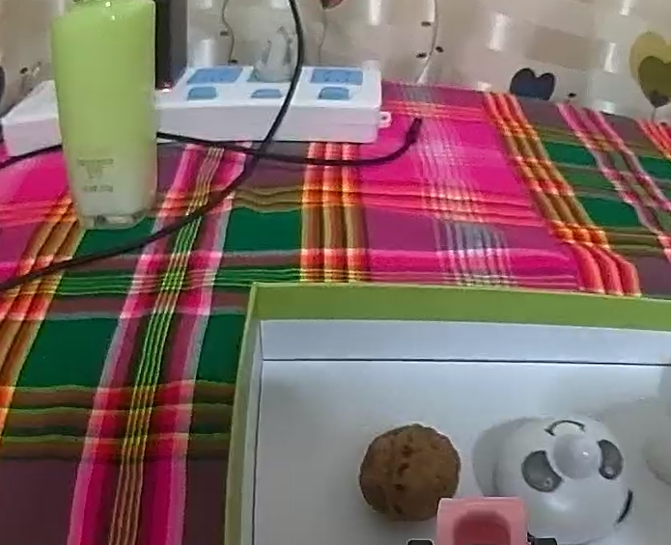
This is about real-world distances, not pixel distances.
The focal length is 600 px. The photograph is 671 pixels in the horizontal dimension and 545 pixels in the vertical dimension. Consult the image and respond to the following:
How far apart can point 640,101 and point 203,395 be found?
0.49 metres

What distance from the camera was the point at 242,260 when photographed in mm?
261

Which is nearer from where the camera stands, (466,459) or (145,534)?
(145,534)

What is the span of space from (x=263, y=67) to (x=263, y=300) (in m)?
0.24

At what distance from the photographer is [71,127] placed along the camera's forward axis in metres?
0.25

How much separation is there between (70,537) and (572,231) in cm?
26.9

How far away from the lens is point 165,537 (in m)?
0.16

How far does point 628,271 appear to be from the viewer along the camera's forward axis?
263 mm

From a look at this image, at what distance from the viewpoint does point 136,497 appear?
0.17 meters

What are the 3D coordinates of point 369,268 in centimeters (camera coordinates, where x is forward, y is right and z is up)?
(25.9, 1.5, 0.2)

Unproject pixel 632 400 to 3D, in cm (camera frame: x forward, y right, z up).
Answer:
(20.1, 11.2, -4.6)

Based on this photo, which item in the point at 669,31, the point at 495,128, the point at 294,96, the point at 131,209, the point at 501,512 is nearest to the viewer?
the point at 501,512

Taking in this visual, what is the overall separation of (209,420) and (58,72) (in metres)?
0.17

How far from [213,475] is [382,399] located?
0.06 m

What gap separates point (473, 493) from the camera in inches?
6.66

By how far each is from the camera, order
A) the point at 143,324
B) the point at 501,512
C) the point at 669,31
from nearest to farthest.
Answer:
the point at 501,512 < the point at 143,324 < the point at 669,31

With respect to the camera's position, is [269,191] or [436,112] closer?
[269,191]

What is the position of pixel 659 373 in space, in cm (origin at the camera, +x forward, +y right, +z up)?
(21.2, 13.0, -3.8)

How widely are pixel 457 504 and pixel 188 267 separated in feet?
0.59

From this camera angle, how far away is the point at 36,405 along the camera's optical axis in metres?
0.20

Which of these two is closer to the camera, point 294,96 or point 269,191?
point 269,191

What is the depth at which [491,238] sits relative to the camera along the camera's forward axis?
0.924 ft

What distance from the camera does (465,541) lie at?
106 mm
